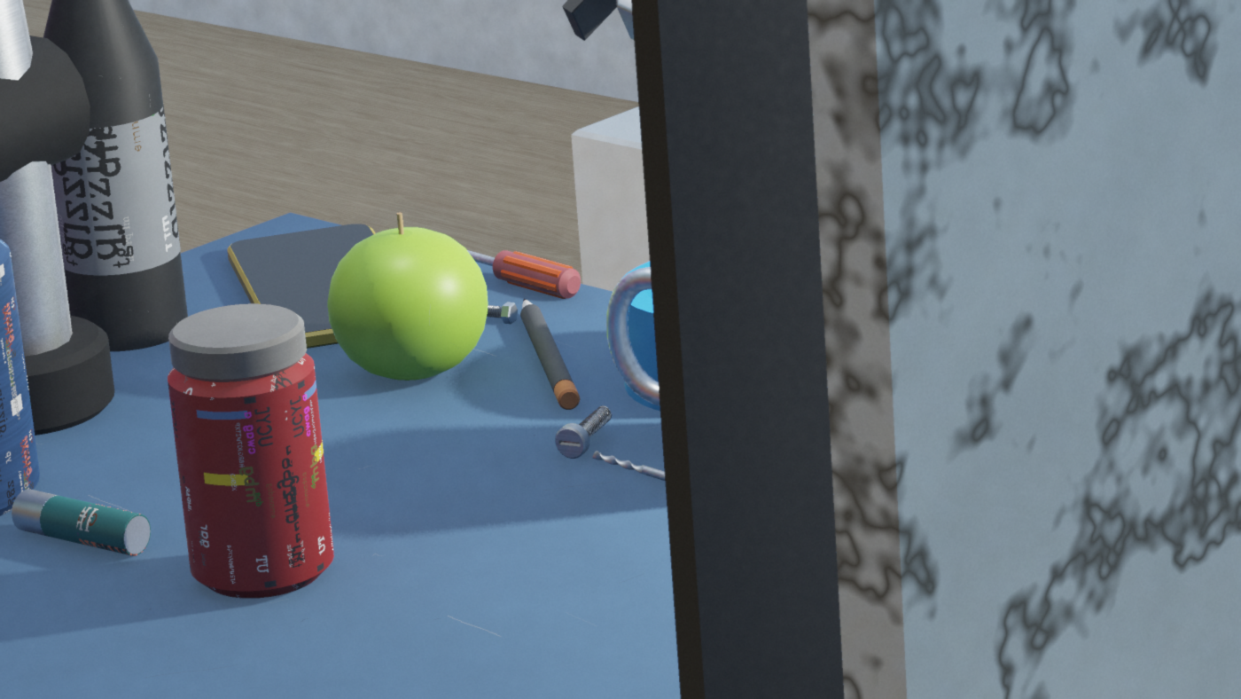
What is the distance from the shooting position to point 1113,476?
0.952 metres

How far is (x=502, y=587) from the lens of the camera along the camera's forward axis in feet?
5.068

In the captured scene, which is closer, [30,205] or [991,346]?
[991,346]

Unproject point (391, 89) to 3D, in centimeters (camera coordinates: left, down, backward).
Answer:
(30.5, -34.6, -498.0)

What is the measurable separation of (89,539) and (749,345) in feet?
2.255

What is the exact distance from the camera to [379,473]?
5.487 ft

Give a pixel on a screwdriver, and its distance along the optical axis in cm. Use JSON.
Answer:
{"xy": [533, 273], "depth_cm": 187.9}

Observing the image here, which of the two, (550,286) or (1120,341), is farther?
(550,286)

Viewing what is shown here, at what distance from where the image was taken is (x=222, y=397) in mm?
1515

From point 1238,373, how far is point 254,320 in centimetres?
63.6

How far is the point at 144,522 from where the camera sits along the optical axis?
160.4 cm

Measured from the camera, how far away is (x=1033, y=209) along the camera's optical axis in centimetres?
90.4

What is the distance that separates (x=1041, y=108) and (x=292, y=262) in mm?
1068

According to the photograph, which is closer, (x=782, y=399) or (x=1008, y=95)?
(x=1008, y=95)

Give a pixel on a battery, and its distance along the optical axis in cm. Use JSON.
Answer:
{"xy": [81, 522], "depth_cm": 160.7}

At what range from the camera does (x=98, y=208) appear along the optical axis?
1821 mm

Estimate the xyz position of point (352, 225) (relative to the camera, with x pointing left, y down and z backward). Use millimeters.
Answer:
(142, -65, -1982)

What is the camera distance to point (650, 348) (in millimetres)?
1712

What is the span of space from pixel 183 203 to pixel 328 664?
3129 millimetres
